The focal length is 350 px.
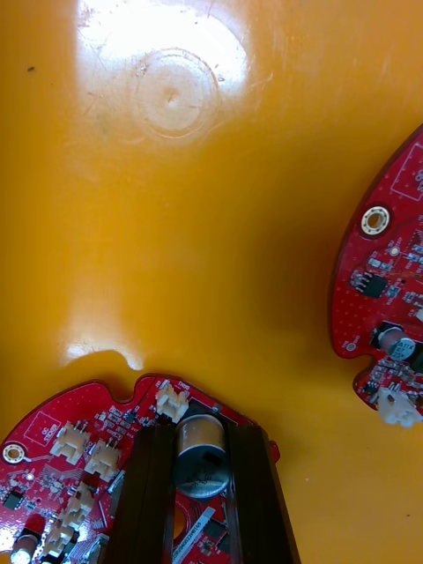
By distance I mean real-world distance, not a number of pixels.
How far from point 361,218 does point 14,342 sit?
0.102 meters

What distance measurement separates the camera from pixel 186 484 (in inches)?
3.62

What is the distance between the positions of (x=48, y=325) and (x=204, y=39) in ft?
0.283

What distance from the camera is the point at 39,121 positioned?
0.084 meters

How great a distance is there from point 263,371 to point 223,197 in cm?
5.2

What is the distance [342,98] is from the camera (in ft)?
0.255

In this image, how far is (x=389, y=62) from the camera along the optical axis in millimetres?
75

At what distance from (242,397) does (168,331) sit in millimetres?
31

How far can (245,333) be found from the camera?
0.326 feet

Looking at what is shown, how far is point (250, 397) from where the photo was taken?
107 millimetres

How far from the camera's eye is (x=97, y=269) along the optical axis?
0.313ft

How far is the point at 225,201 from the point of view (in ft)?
0.286

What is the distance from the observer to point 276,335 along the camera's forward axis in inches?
3.89

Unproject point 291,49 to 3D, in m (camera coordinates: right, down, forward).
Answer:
(0.019, -0.049, 0.075)

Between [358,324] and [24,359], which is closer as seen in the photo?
[358,324]

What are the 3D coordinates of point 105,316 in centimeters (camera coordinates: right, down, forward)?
(-2.8, 1.3, 10.1)

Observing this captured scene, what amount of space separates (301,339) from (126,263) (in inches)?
2.12

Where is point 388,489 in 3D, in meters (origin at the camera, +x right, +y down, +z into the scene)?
(0.063, 0.073, 0.116)

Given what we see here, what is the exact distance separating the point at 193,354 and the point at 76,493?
5.9 cm

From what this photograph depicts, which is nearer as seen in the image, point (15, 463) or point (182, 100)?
point (182, 100)

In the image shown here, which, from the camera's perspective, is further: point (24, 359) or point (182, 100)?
point (24, 359)
